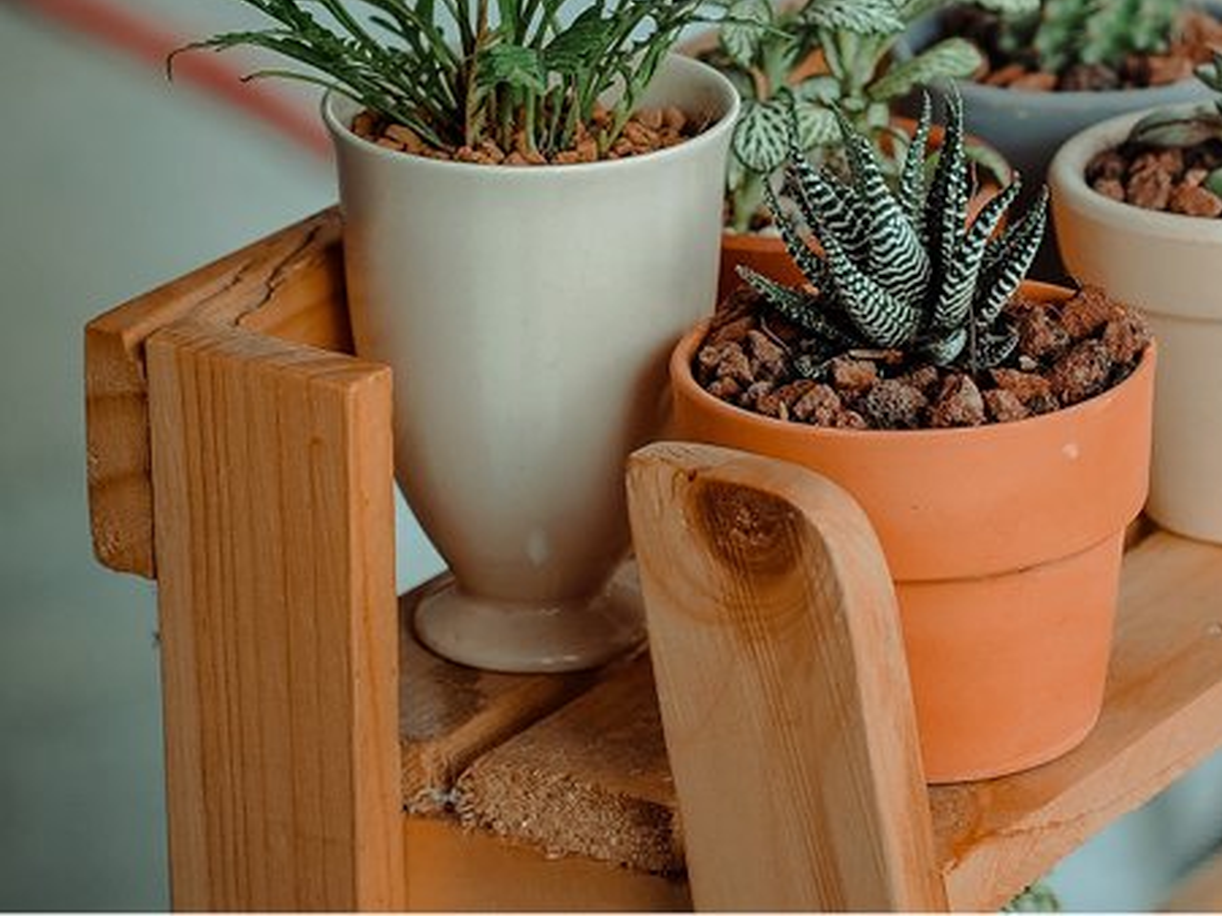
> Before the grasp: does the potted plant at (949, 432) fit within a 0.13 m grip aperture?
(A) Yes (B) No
(A)
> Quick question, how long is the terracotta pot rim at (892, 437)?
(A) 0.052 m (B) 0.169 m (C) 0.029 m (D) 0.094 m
(D)
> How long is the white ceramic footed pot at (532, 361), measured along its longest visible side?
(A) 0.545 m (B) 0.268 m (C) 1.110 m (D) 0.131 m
(D)
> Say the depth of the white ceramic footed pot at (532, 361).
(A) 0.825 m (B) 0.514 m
(A)
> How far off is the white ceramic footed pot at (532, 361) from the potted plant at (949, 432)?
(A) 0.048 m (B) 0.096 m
(B)
